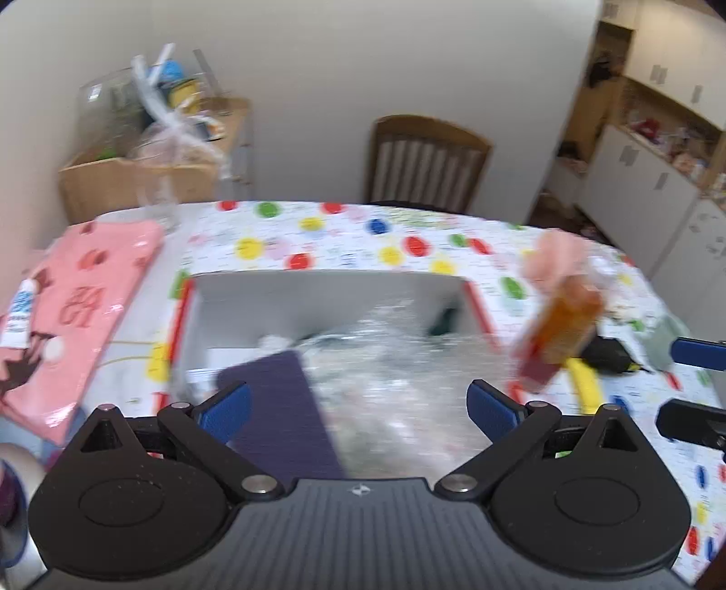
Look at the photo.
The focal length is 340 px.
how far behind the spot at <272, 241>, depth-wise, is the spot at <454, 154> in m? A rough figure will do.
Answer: by 0.67m
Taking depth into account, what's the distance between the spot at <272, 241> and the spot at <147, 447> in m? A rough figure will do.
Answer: Best guess: 0.45m.
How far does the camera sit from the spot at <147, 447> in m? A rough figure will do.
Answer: I'd say 0.08m.
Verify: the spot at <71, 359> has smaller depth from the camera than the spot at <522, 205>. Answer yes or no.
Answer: yes
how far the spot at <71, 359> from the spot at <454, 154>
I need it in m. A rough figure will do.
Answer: roughly 1.28m
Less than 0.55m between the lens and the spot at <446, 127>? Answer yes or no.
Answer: no
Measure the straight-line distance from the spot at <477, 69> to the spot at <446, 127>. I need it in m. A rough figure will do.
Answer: Straight line: 0.26m.
